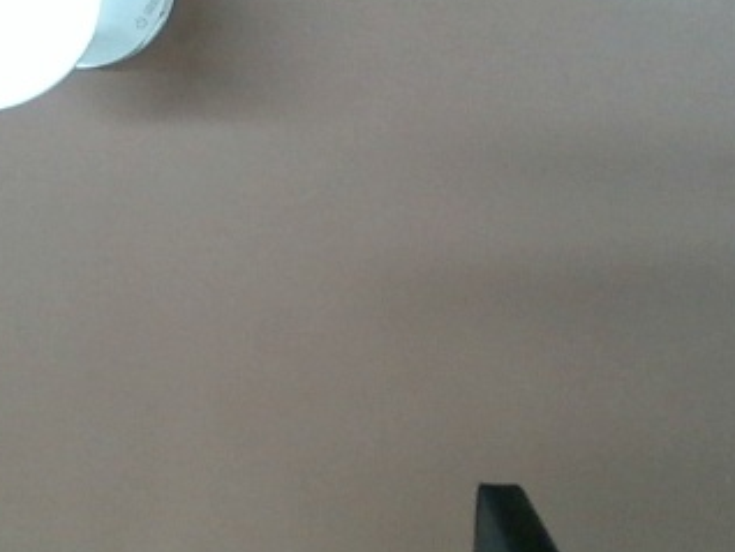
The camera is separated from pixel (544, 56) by 62 cm.
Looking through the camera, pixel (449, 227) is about 65 cm away.
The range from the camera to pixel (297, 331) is 66 cm.
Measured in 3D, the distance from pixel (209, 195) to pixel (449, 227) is 17 cm.
